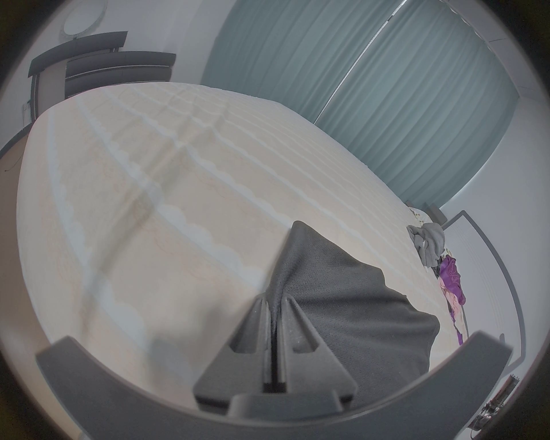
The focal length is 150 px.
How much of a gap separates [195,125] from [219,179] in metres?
0.137

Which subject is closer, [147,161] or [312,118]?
[147,161]

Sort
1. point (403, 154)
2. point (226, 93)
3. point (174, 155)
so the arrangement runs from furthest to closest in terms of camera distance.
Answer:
point (403, 154)
point (226, 93)
point (174, 155)

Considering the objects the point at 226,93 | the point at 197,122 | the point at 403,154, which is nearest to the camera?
the point at 197,122

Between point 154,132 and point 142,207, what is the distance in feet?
0.450

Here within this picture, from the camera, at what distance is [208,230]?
117 millimetres

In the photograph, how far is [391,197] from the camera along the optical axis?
738 millimetres

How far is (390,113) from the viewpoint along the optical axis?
93.5 cm

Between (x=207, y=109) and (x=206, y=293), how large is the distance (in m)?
0.370

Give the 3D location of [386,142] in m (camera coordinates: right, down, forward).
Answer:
(1.064, -0.732, 1.094)

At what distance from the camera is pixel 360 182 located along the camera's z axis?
18.73 inches

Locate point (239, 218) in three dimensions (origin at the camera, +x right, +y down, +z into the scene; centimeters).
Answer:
(-3.3, -0.2, 14.1)

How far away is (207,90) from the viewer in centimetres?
41.5

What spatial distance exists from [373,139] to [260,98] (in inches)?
42.97

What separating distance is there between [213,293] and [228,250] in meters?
0.036

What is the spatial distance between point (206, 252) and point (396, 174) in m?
1.770

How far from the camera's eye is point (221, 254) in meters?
0.111

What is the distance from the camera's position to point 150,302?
0.216 ft

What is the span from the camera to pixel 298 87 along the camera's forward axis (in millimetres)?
1130

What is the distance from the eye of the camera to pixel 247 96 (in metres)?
0.680

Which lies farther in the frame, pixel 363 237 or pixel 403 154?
pixel 403 154

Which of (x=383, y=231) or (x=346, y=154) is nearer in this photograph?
(x=383, y=231)

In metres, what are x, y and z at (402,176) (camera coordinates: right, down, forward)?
(1.308, -0.447, 1.184)
